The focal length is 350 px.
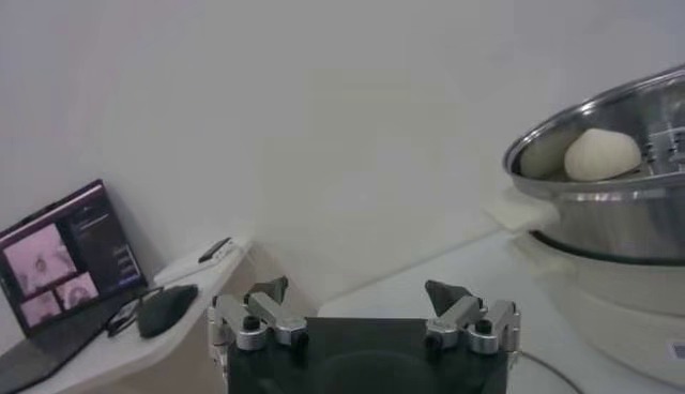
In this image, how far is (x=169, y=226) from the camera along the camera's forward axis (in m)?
0.761

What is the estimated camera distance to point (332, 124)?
669mm

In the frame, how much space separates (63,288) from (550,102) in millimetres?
1073

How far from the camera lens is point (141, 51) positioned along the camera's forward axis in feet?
2.174

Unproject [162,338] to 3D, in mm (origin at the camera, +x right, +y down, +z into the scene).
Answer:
(-236, 182, 453)

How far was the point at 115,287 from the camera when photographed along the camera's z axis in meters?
0.756

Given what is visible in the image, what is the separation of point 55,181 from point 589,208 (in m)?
0.951

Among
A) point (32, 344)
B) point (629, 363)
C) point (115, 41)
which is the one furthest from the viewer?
point (32, 344)

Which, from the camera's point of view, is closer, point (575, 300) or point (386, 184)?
point (575, 300)

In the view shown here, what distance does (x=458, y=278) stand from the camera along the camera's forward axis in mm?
623

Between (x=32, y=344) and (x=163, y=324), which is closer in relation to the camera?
(x=163, y=324)

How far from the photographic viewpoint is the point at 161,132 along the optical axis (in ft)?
2.309

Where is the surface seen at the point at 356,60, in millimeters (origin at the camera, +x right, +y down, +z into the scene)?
(23, -248, 633)

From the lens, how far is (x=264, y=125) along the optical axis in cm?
68.1

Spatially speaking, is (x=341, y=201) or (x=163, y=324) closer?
(x=163, y=324)

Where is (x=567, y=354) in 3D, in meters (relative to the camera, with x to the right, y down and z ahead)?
(0.257, 0.180, 0.400)

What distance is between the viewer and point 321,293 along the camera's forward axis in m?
0.774

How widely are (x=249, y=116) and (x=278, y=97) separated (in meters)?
0.068

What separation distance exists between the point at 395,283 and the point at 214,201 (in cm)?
40.8

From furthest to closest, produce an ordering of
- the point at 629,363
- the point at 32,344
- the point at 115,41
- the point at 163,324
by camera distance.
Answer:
the point at 32,344
the point at 115,41
the point at 163,324
the point at 629,363

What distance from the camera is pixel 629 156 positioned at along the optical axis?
394mm

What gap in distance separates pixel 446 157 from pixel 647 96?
11.98 inches

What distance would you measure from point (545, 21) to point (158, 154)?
758mm
